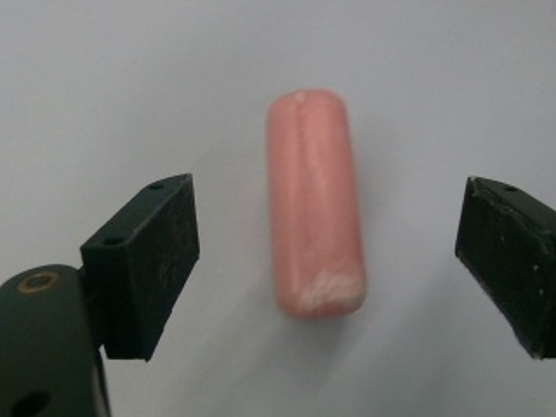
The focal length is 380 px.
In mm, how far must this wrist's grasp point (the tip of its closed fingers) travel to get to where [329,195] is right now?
14

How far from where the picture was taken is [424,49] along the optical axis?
0.192 metres

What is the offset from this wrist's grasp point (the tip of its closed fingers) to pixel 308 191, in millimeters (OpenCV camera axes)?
(-2, -1, 15)

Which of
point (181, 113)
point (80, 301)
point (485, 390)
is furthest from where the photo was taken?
point (181, 113)

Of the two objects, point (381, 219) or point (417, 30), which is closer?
point (381, 219)

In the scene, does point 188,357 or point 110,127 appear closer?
point 188,357

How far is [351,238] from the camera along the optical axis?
0.386 ft

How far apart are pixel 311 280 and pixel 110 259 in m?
0.059

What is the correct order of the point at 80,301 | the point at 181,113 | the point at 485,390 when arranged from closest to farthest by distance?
1. the point at 80,301
2. the point at 485,390
3. the point at 181,113

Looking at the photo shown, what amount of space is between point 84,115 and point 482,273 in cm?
19.2

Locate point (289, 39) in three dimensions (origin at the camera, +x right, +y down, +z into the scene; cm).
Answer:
(0.6, -8.9, 19.9)

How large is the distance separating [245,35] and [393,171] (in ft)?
0.348

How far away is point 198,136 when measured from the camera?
188 mm

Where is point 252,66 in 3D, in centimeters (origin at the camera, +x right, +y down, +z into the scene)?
(-1.3, -7.3, 19.6)

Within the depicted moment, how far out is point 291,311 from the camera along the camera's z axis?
0.385 feet

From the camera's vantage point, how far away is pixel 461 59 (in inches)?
7.44

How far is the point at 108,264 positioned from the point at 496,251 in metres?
0.086

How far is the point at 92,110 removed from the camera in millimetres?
197

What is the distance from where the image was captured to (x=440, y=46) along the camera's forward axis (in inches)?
7.54

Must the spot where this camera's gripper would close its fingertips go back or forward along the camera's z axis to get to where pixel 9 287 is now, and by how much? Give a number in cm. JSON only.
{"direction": "back", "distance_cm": 3.5}

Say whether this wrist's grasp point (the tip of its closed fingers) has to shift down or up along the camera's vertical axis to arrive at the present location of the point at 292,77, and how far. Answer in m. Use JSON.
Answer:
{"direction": "up", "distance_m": 0.063}

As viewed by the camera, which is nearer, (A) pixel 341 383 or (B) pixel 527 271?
(B) pixel 527 271

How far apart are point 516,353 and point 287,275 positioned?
0.365ft

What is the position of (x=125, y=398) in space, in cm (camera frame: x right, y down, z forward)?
(-6.2, 7.9, 15.9)

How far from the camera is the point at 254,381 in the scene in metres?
0.157

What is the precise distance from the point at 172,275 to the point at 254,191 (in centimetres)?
9.0

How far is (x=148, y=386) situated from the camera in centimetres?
16.0
